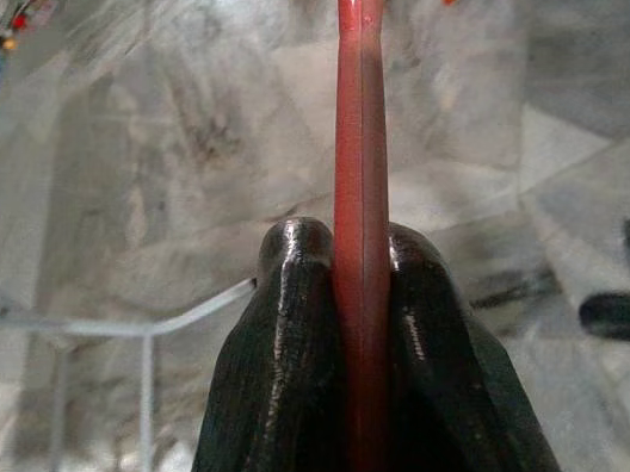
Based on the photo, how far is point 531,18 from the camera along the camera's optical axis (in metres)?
0.960

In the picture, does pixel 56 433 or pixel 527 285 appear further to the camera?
pixel 56 433

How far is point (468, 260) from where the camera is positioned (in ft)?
2.722

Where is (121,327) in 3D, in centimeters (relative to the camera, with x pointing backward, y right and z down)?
(-85.7, -34.2, 16.1)

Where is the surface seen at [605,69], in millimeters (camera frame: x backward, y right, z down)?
(-871, 527, -302)

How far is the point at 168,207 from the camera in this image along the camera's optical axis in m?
1.183

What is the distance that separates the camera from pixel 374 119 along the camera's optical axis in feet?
0.283

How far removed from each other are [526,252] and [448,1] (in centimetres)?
61.6

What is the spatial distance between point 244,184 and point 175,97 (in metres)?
0.431

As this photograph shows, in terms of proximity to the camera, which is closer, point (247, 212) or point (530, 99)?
point (530, 99)

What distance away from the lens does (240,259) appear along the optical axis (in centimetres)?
102.4

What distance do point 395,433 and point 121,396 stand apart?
1.089 m

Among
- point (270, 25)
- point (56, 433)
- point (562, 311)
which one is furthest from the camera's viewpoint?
point (270, 25)

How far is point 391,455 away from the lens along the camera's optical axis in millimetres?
62

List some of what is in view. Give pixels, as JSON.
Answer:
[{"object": "red hanger", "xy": [359, 112]}]

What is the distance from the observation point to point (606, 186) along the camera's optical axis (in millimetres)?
791

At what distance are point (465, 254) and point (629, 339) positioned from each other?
0.262 meters

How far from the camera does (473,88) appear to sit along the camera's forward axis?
95.0 centimetres
